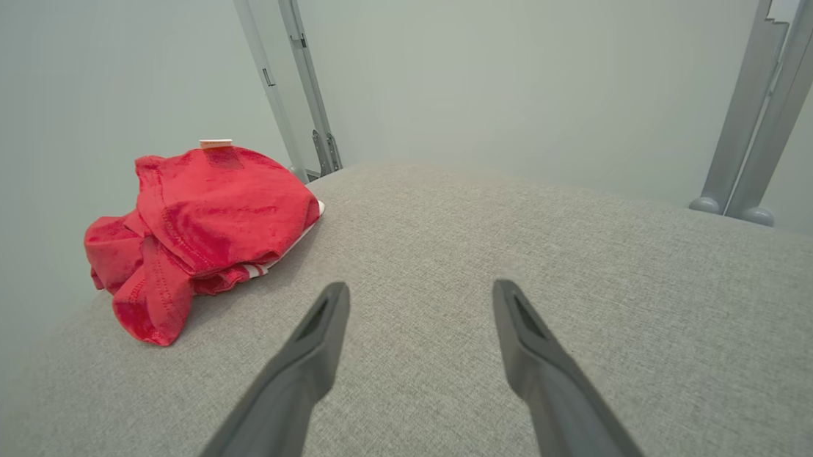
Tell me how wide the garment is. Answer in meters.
0.186 m
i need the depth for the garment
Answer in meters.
0.273 m
